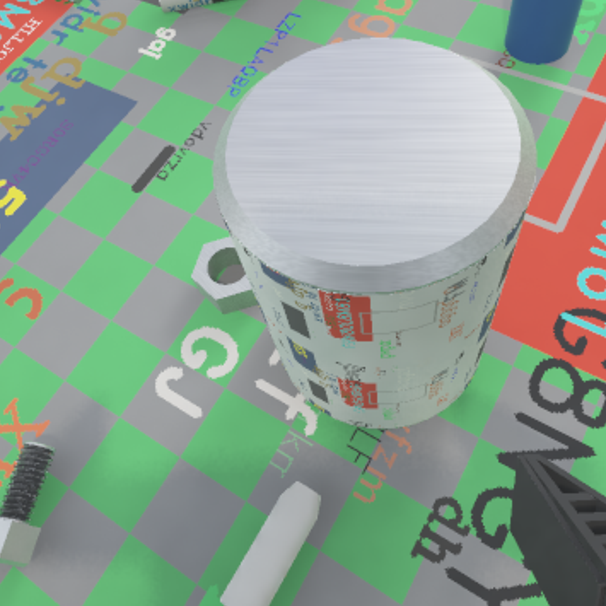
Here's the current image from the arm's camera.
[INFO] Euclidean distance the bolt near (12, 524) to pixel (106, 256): 4.3 inches.
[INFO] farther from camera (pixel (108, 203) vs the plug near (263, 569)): Pixel (108, 203).
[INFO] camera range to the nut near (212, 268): 10.0 inches.
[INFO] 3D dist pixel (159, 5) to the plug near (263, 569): 11.4 inches.
